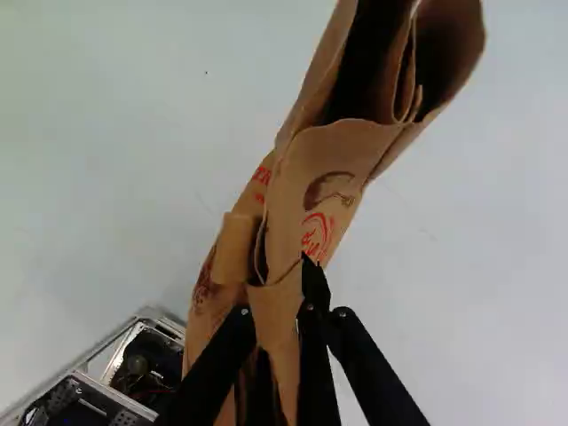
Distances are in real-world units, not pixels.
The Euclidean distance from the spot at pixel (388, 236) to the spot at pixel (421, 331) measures 36 cm.
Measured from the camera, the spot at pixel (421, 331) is 73 cm away.
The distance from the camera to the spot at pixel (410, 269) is 72 cm.
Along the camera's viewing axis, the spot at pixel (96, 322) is 66 cm out.
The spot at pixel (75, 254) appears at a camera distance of 65 cm.
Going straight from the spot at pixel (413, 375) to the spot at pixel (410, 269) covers 39 cm.
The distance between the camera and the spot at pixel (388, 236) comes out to 71 cm.
